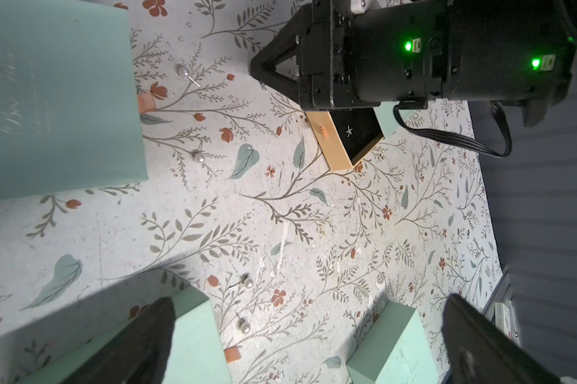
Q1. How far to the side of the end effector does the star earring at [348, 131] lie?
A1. 42 millimetres to the right

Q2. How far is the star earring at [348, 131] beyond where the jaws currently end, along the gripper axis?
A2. 193 millimetres

